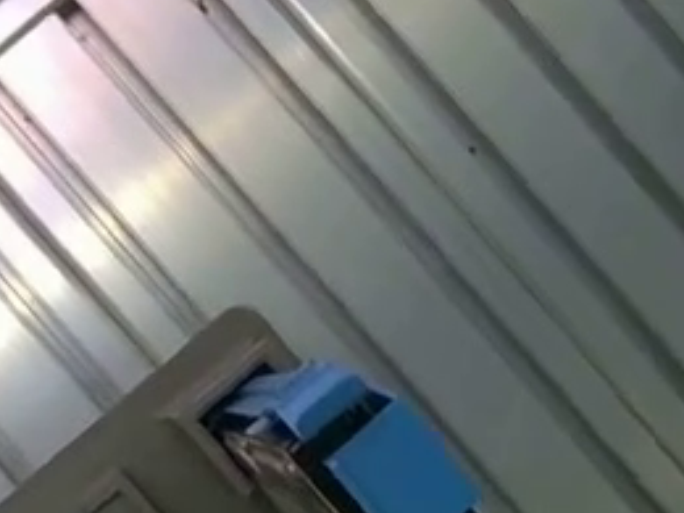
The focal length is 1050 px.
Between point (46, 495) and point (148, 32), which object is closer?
point (46, 495)

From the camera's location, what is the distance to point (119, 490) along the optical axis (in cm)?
33.5

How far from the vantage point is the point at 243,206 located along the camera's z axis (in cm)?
37.7

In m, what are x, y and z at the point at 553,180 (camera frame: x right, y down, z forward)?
(0.074, -0.026, 0.402)

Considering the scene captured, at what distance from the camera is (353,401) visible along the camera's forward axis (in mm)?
207

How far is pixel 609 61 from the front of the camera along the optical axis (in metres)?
0.413

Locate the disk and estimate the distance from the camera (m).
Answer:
(393, 477), 0.211 m

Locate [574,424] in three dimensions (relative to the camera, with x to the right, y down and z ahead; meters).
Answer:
(0.082, 0.061, 0.392)

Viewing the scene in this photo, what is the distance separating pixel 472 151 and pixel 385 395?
19.6cm

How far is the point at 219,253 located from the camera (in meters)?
0.371

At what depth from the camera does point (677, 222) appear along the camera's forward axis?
411 millimetres

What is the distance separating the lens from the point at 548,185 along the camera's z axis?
401 millimetres

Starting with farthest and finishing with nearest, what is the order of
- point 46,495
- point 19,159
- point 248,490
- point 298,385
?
point 19,159, point 46,495, point 248,490, point 298,385

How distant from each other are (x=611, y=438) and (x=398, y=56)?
15.7 centimetres

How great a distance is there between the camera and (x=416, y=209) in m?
0.390

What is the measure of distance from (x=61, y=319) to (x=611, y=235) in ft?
0.658

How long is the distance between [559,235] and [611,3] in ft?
0.288

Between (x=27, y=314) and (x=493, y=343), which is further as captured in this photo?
(x=493, y=343)
